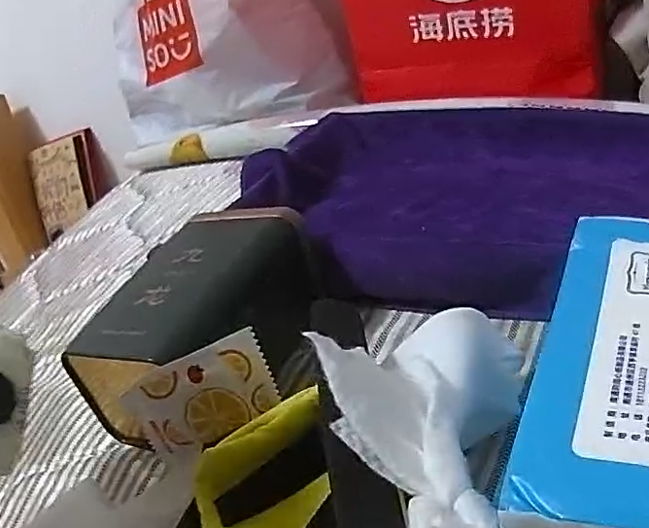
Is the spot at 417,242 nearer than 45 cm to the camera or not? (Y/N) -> Y.
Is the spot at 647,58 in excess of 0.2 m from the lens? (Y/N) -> Y.
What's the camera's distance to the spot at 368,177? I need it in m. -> About 0.469 m.
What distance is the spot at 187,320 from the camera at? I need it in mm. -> About 251 mm.
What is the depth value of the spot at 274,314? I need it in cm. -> About 29.4 cm.
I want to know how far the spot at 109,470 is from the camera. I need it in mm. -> About 281 mm.
